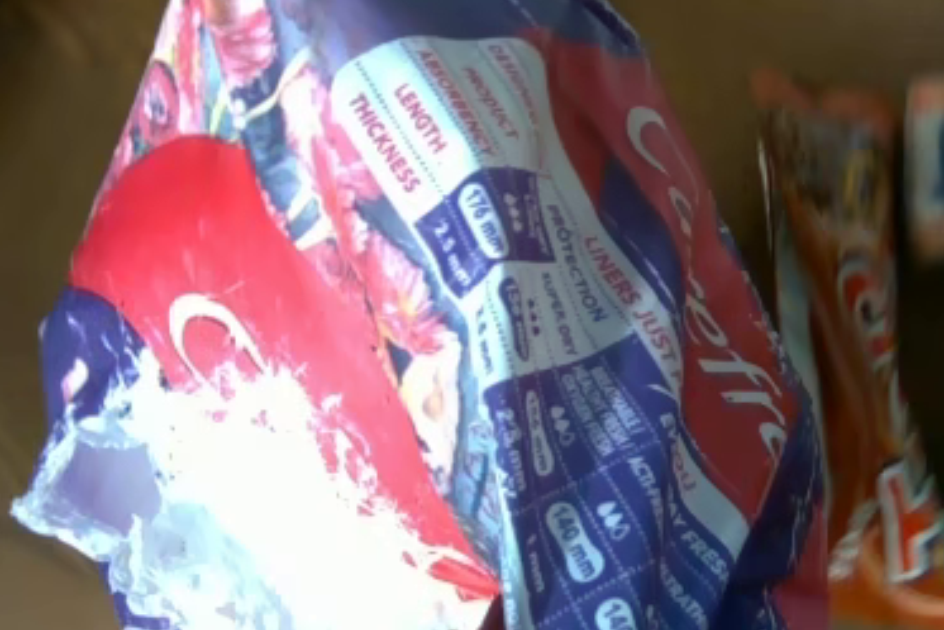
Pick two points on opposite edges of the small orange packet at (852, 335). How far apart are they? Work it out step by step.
Actual size ≈ 17.5 cm
Opposite edges: (815, 94), (898, 624)
Size in the image = √((898 − 815)² + (624 − 94)²) = 536 px
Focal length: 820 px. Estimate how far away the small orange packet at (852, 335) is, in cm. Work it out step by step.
Distance = focal length × actual size / size in the image = 820 × 17.5 / 536 = 26.8 cm
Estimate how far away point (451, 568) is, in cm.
8.6
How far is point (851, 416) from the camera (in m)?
0.241
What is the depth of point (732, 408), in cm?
8.8
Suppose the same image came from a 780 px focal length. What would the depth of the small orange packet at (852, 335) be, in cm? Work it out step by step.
Distance = focal length × actual size / size in the image = 780 × 17.5 / 536 = 25.5 cm
